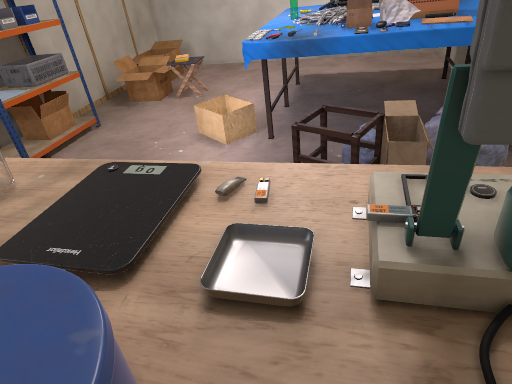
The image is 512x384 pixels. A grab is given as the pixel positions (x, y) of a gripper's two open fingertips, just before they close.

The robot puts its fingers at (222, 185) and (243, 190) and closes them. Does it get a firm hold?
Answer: Yes

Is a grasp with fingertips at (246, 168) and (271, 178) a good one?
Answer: No

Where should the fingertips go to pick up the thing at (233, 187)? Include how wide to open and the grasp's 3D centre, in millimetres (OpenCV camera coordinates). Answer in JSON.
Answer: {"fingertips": [[213, 185], [250, 193]], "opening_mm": 60, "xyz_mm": [-33, -4, 475]}

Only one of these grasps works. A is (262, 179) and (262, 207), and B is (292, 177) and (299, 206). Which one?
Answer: A

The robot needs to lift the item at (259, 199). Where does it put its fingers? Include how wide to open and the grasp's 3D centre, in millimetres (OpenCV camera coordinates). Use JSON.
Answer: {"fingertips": [[248, 192], [278, 192]], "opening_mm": 39, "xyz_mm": [10, 1, 461]}

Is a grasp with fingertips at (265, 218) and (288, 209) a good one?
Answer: No

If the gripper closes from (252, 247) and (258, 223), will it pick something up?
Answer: Yes

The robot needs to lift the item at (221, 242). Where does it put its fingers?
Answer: [[205, 260], [233, 263]]

